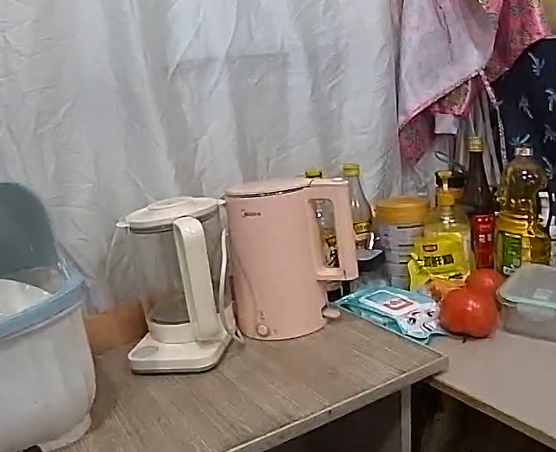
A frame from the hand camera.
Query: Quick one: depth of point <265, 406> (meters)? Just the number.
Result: 0.624
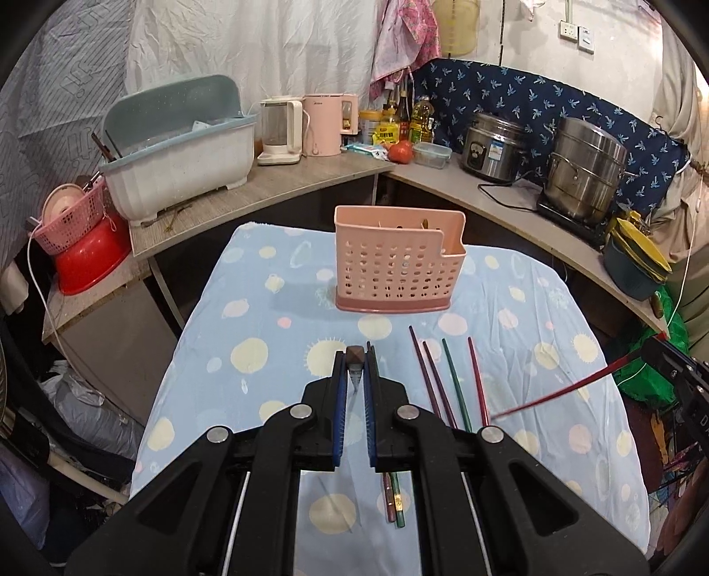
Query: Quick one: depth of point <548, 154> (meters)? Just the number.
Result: 0.900
